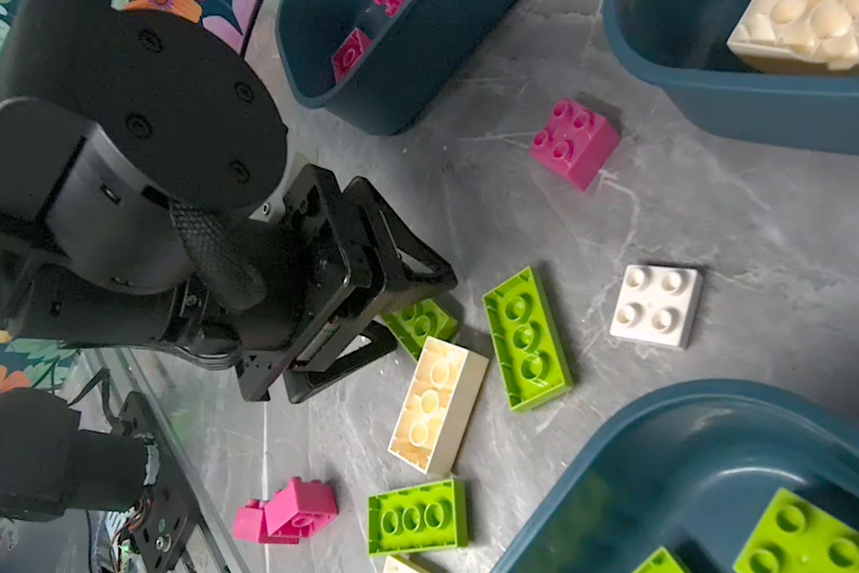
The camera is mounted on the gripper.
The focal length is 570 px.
Question: Which way should the white lego at (657,300) be pushed to move it toward the nearest side edge of the photo, right or left?
Answer: right

Question: To slide the white lego at (657,300) away from the centre of the photo, which side of it should I push, left or right?
Answer: left

